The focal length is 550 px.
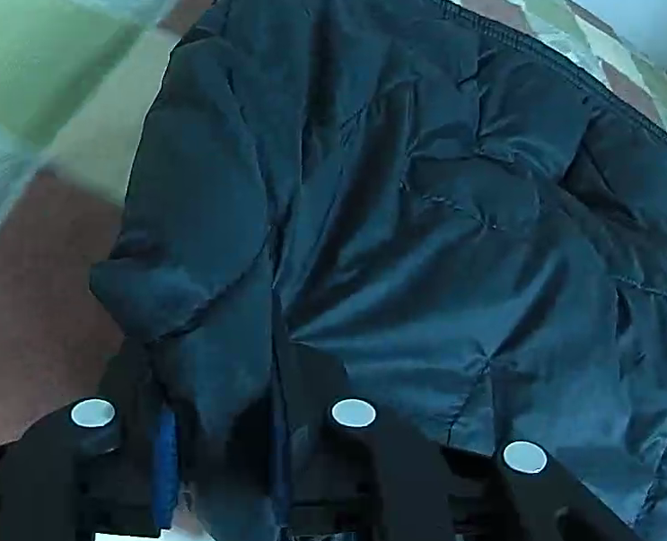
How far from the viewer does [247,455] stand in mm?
99

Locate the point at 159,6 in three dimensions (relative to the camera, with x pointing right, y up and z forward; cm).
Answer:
(-9.2, 14.2, 26.4)

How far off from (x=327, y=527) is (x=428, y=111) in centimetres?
16.9

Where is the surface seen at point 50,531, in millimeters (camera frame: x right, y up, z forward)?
(-30, -32, 52)

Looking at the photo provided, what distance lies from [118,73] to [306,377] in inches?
7.66

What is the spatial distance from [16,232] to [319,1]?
0.143m

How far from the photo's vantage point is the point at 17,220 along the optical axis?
0.539ft

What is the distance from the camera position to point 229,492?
0.099 metres

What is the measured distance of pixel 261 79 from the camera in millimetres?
154

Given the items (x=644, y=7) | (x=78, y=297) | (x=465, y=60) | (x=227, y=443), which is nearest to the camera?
(x=227, y=443)

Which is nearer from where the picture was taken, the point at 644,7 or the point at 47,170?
the point at 47,170

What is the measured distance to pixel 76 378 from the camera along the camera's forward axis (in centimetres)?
14.8

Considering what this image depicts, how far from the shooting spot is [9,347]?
5.57 inches

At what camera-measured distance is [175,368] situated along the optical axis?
3.80 inches

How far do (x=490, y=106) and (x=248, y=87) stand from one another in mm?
137

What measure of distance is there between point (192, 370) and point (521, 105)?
21.4 cm

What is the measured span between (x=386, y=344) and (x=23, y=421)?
0.102m

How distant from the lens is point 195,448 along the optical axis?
9.5 centimetres

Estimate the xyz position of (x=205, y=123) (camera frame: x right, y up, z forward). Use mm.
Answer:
(-31, 36, 129)

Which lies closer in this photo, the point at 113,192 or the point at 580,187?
the point at 113,192

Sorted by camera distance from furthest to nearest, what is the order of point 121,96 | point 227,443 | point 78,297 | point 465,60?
point 465,60
point 121,96
point 78,297
point 227,443

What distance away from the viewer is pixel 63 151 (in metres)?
0.188
